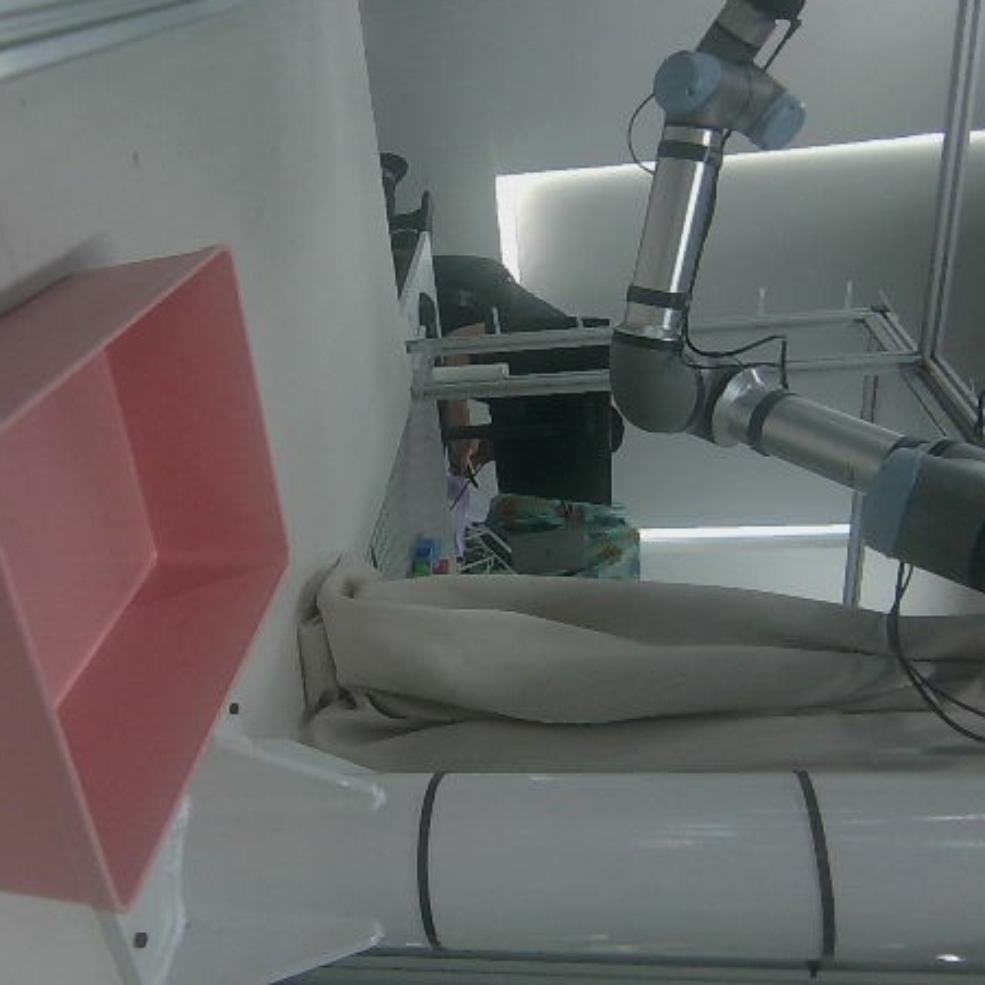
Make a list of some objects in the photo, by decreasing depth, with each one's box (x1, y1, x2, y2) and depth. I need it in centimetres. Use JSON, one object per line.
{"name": "metal frame", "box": [406, 308, 919, 400], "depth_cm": 177.5}
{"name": "white cylindrical post", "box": [424, 773, 821, 961], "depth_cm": 66.7}

